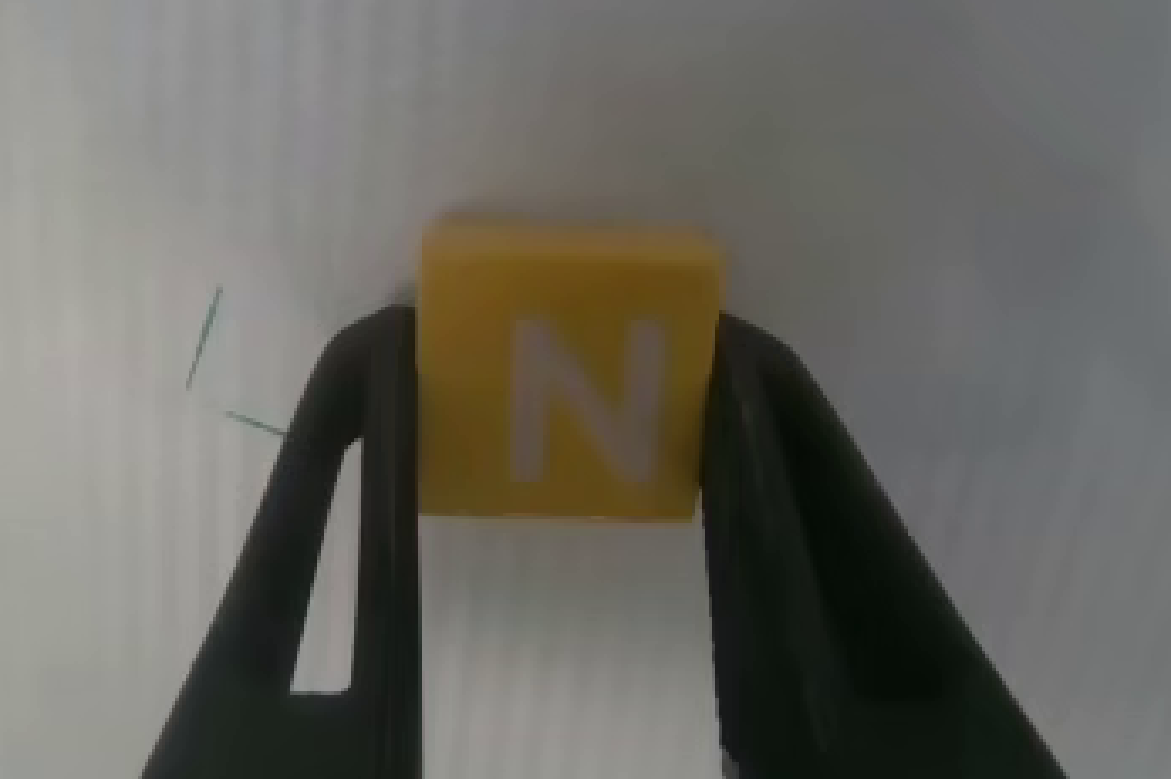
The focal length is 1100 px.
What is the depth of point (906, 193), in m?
0.117
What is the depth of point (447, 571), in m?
0.135
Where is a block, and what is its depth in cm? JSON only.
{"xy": [561, 315], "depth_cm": 11.4}
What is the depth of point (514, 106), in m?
0.116
